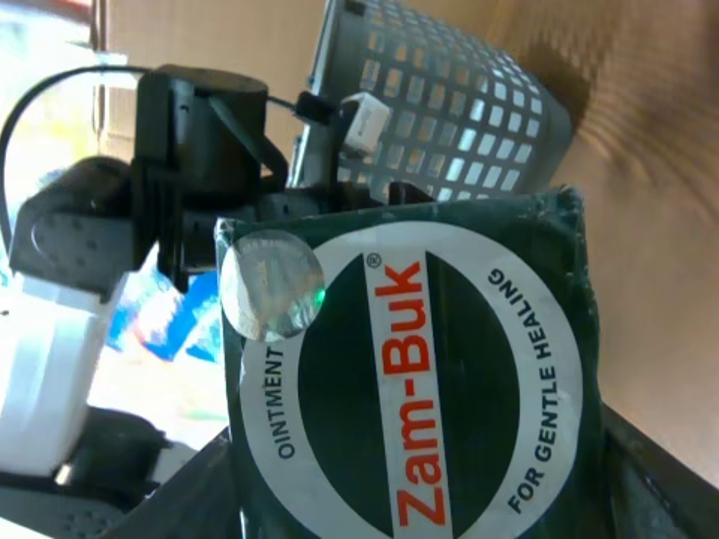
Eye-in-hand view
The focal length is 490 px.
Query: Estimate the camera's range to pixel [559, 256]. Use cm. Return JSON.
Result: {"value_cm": 7.4}
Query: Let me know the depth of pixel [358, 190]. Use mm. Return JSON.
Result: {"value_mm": 337}
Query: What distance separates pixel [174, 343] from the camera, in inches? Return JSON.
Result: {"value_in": 42.7}
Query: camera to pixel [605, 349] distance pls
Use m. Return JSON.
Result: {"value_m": 0.400}
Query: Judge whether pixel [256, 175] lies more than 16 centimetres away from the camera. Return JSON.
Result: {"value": true}
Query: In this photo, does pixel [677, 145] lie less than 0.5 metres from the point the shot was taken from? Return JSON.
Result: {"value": true}
